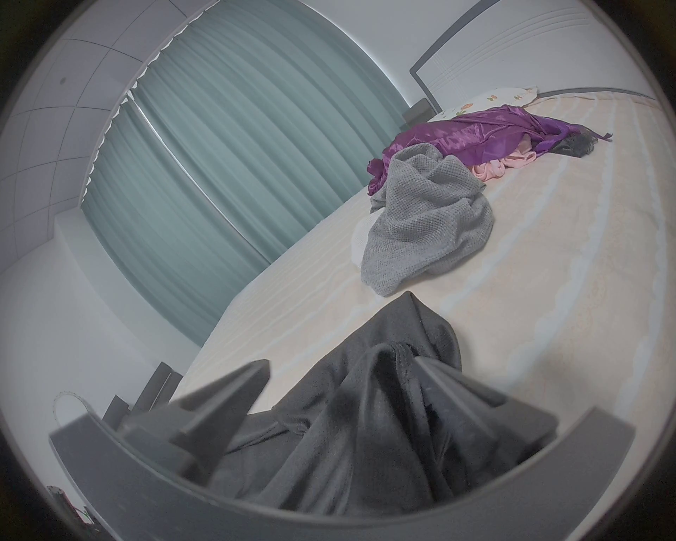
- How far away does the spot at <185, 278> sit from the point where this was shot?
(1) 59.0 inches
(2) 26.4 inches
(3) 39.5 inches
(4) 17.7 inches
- (1)
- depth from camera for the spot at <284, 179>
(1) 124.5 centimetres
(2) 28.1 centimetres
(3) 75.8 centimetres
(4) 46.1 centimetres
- (1)
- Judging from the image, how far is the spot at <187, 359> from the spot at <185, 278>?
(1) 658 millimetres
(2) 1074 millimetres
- (2)
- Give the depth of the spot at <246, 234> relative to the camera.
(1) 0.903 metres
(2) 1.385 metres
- (2)
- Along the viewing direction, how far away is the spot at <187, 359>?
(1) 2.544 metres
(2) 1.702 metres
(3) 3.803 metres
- (2)
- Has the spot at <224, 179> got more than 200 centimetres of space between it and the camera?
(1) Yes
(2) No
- (2)
